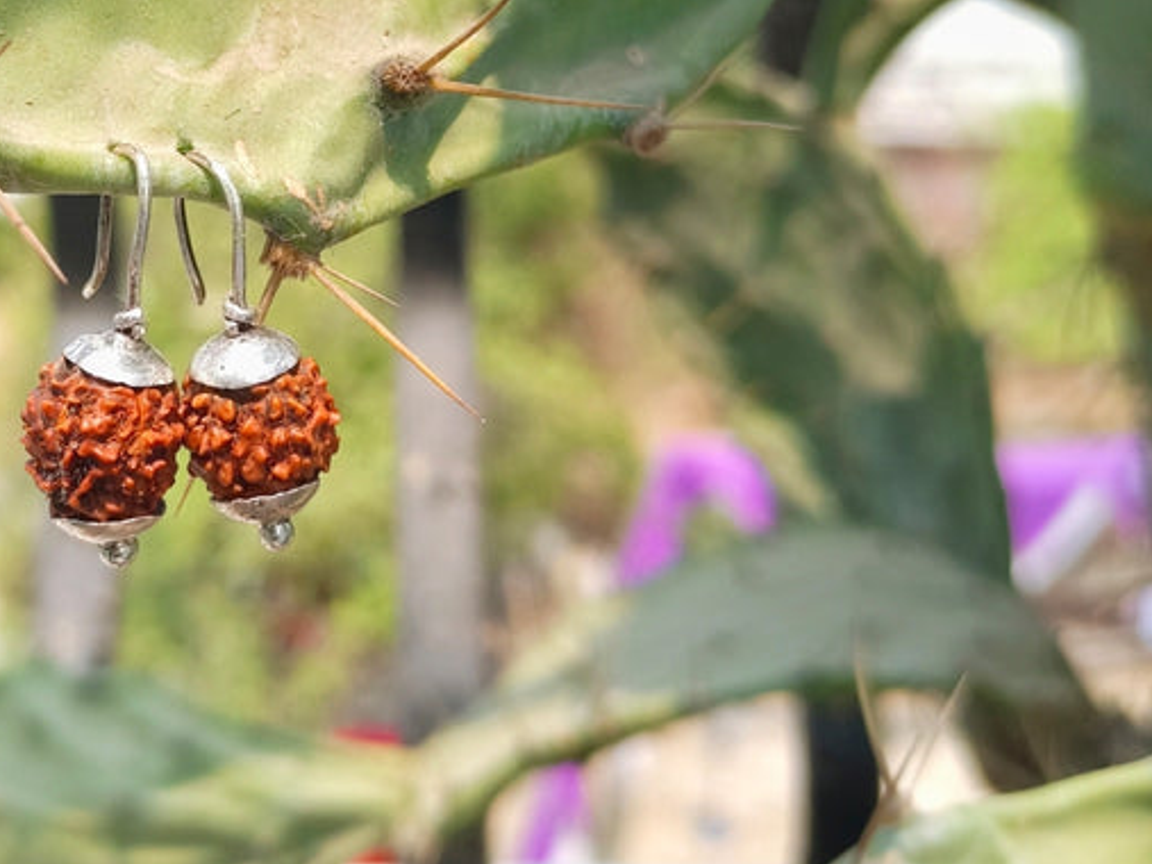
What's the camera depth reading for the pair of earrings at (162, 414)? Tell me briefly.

Maybe 13 inches.

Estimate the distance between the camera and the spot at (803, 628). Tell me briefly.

18 inches, roughly.

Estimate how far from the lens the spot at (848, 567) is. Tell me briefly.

18 inches from the camera.

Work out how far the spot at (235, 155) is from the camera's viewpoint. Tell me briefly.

Roughly 13 inches.

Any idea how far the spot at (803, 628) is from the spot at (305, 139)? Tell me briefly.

Roughly 6 inches.

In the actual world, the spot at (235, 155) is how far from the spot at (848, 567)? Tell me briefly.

Close to 7 inches.

